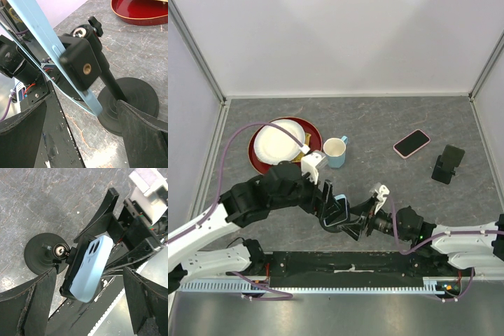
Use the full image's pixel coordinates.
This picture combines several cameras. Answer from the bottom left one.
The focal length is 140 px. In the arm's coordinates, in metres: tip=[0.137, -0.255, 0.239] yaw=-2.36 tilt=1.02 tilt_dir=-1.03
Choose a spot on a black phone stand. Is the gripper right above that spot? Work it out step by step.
Black phone stand: at (72, 264)
Going straight down, the gripper lands at: (83, 268)
Offset right in the picture ≈ -0.006 m
Offset up in the picture ≈ 0.005 m
Picture right, in the arm's axes = (cos(yaw), sin(yaw)) = (cos(-2.36), sin(-2.36)) = (-0.710, -0.704)
Picture up, in the arm's axes = (-sin(yaw), cos(yaw)) = (0.704, -0.710)
Move = offset right × picture right + offset up × picture up = -0.006 × (-0.710, -0.704) + 0.005 × (0.704, -0.710) = (0.008, 0.001) m
Target = tip + move = (0.137, -0.255) + (0.008, 0.001) = (0.145, -0.254) m
Length of the move = √(0.008² + 0.001²) = 0.008 m
Lined up (within 0.02 m)? 0.008 < 0.02, so yes
